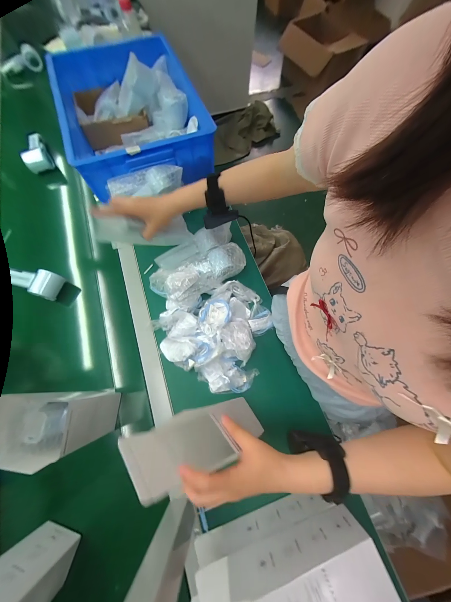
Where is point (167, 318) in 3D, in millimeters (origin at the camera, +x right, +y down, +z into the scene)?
(-132, 39, 489)

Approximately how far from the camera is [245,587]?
0.903ft

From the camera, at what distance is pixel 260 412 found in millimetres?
460

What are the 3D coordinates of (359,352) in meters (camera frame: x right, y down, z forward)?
(0.130, 0.050, 0.209)

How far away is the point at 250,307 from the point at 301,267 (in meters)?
0.99

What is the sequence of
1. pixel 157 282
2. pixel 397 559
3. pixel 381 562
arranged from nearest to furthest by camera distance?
1. pixel 381 562
2. pixel 157 282
3. pixel 397 559

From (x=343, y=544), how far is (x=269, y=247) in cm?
118.7

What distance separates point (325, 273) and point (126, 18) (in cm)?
91.4

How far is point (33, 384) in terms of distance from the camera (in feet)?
1.88

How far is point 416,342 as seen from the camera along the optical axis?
0.16 metres

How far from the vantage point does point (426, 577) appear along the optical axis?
70.6cm

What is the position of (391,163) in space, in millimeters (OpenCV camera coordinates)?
(98, -81, 127)

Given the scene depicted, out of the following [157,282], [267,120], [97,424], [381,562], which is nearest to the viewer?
[381,562]

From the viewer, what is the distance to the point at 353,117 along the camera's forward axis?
0.527 ft

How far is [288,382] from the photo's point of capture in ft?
1.62

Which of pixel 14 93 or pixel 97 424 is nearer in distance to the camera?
pixel 97 424

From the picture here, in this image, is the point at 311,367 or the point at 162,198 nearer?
the point at 311,367

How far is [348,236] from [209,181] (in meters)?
0.29

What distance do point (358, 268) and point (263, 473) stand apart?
25.3 cm

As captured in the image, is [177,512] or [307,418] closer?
[177,512]

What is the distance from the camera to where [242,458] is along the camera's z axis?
0.862 feet

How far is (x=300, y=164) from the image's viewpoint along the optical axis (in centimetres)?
23.9

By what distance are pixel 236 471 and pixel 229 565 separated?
0.646 feet
